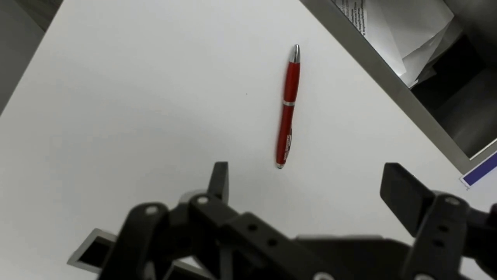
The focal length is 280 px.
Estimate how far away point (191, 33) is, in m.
0.239
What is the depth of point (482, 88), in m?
0.419
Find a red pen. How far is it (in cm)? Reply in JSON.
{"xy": [294, 61], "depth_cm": 26.0}
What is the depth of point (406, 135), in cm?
34.1
